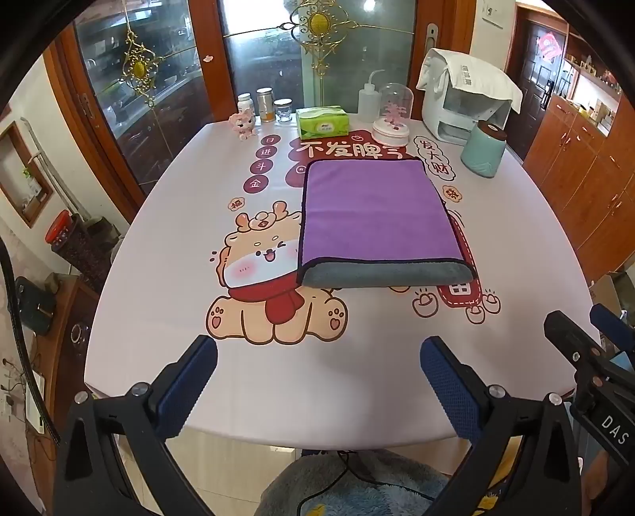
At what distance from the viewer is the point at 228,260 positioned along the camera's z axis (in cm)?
39.4

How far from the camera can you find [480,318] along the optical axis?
32.3 cm

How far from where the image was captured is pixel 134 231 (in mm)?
452

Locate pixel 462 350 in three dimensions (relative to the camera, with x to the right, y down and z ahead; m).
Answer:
(0.216, 0.120, 0.299)

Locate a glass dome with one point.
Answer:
(393, 115)

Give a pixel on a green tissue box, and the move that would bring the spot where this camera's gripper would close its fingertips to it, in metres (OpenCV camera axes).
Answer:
[322,121], offset (0.019, -0.418, 0.423)

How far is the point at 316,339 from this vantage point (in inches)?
12.68

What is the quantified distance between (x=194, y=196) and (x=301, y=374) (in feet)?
1.46

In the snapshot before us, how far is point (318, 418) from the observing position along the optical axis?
266 mm

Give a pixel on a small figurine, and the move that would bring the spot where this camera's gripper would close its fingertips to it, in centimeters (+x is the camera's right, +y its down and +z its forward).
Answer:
(243,125), offset (-20.4, -44.0, 45.4)

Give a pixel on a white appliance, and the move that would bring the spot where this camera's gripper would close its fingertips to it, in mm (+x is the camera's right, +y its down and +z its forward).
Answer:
[464, 95], offset (431, -534, 340)

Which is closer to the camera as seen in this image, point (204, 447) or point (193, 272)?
point (193, 272)

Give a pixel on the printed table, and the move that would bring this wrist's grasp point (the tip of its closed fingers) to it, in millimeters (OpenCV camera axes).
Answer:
[159,302], offset (-268, 22, 225)

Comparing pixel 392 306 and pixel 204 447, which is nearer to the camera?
pixel 392 306

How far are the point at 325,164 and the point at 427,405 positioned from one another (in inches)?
19.95

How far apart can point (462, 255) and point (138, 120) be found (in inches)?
52.77

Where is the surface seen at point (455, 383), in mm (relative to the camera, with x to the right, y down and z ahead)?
(54, 44, 76)

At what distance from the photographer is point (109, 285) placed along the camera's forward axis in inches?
14.77

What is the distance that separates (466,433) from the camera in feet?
0.20

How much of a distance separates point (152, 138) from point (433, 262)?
1221 millimetres

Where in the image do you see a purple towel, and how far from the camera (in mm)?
(377, 214), 433 mm

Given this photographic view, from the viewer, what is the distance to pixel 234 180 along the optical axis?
0.51m
